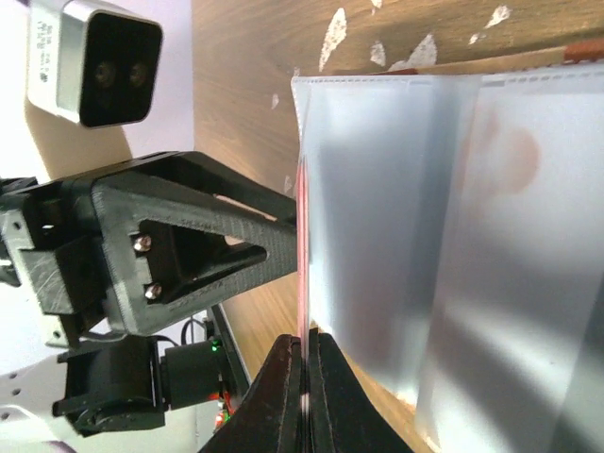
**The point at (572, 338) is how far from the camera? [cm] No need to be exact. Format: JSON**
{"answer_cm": 6}

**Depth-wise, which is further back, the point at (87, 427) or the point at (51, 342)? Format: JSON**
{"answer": "point at (87, 427)"}

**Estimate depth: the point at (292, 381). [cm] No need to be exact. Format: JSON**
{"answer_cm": 7}

